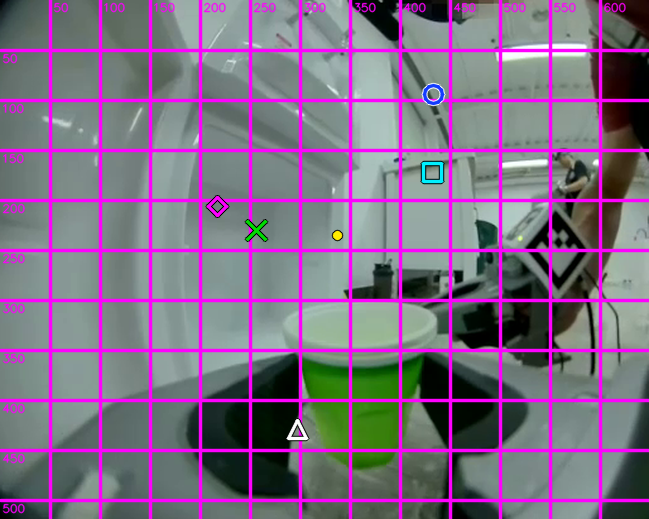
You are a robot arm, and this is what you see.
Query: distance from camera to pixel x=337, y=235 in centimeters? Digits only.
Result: 35.8
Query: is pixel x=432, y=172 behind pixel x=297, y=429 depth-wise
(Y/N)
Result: Y
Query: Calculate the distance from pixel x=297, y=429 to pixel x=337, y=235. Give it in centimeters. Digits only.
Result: 31.8
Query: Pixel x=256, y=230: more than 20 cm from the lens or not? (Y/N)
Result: Y
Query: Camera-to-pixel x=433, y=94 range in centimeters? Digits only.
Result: 218.8
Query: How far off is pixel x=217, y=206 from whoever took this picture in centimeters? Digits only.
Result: 34.3
